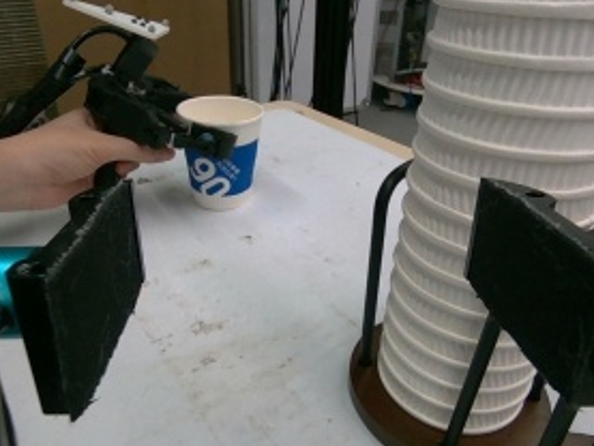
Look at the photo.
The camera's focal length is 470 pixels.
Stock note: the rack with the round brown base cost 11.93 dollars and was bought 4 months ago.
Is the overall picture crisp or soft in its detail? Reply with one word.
Soft
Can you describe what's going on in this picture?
A hand at the left holds a black mechanical device next to a blue and white cup on a pale, smudged table. On the right, a tall stack of ribbed white cups or lids stands in a holder with a round brown base and black rods. Two dark gripper jaws frame the view in the foreground.
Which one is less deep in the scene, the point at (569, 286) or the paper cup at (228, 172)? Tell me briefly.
the point at (569, 286)
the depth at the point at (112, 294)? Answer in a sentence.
It's about 0.092 metres away.
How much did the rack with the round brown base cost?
The rack cost 11.93 dollars.
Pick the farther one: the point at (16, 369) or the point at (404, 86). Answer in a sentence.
The point at (404, 86) is deeper.
